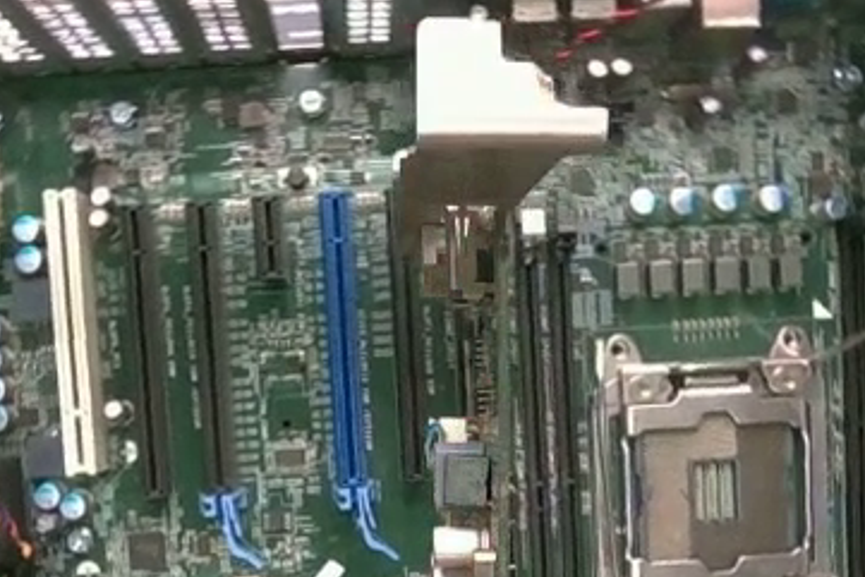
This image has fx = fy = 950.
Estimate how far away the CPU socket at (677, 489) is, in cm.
31.4
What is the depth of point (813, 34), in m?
0.297
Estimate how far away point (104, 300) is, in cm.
29.4
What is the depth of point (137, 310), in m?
0.286
